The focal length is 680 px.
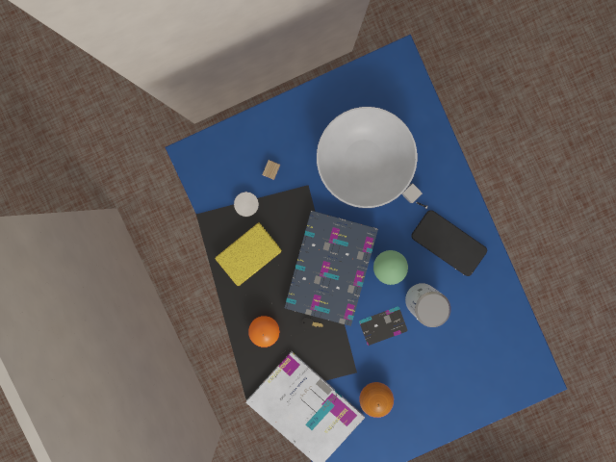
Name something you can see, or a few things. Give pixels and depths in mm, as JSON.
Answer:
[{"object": "phone", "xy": [449, 243], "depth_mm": 1339}, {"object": "cube", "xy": [411, 192], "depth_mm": 1314}, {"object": "bowl", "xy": [367, 157], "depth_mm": 1333}, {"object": "book", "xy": [330, 268], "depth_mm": 1319}]

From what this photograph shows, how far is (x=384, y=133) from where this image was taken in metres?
1.320

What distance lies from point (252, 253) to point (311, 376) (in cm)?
27.2

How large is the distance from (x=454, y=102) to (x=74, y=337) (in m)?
1.369

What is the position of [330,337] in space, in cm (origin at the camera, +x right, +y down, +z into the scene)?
(4.5, 21.3, 135.3)

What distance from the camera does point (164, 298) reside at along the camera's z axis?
7.172 ft

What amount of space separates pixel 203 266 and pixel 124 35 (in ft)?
3.889

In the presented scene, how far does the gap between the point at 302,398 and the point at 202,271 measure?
92.3 centimetres

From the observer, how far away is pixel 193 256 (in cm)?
217.9

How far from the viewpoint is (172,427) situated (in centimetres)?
175.8

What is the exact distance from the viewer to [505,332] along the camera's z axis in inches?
53.46

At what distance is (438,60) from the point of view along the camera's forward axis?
215.3 cm

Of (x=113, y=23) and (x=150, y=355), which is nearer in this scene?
(x=113, y=23)

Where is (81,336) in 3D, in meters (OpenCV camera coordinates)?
(-0.487, 0.227, 1.452)

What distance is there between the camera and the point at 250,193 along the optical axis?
4.346ft

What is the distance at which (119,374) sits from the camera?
1.567 metres

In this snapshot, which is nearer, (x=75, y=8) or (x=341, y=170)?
(x=75, y=8)

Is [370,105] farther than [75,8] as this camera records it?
Yes
